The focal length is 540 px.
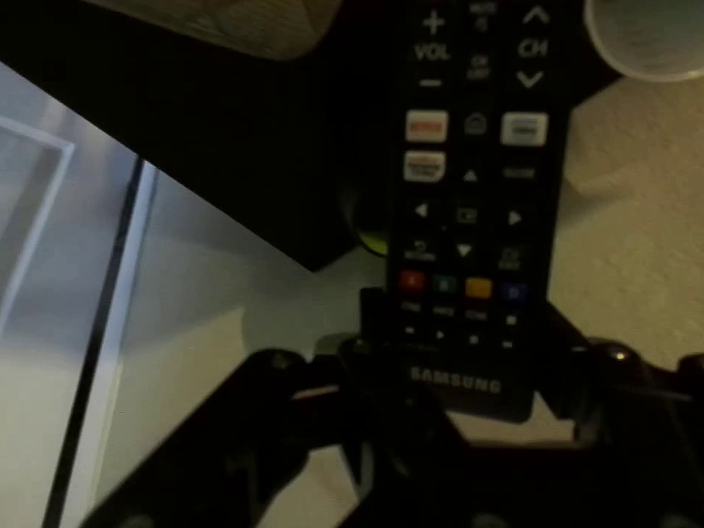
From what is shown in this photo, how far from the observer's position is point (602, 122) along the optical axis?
399 mm

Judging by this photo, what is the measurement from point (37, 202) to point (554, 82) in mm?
946

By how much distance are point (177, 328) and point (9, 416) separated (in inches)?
9.30

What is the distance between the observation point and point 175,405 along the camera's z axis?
0.610m

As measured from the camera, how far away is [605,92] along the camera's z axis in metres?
0.410

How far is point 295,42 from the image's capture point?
13.40 inches

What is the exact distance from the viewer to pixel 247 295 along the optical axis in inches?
24.05

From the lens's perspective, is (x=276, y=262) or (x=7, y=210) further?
(x=7, y=210)

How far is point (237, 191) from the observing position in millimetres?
443

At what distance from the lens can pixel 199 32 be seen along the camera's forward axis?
0.329m

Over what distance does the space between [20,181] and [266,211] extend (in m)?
0.647

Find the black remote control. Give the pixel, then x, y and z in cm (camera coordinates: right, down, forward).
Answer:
[468, 221], at (3.0, -1.1, 14.1)

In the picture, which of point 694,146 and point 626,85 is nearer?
point 694,146

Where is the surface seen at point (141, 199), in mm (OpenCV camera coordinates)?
(-384, -117, 979)

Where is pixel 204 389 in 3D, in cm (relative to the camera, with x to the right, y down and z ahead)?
(-16.1, 13.7, 58.6)

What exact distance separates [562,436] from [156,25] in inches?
13.54

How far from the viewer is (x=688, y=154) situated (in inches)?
13.65

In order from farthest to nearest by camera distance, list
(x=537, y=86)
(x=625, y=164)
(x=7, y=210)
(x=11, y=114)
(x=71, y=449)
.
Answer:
(x=11, y=114)
(x=7, y=210)
(x=71, y=449)
(x=625, y=164)
(x=537, y=86)
